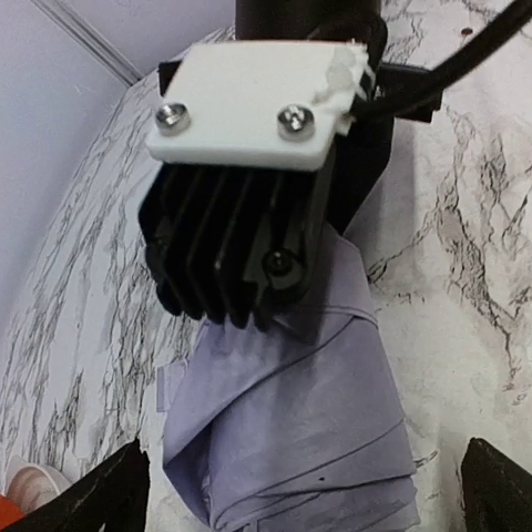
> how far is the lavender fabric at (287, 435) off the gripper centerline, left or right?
0.005 m left
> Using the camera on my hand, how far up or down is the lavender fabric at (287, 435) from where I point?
0.007 m up
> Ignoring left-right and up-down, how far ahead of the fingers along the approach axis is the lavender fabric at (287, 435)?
0.006 m
